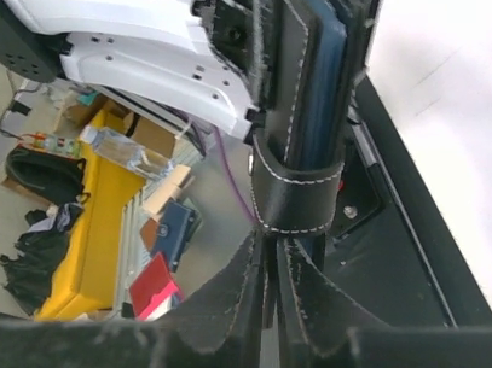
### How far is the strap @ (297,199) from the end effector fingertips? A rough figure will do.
3 cm

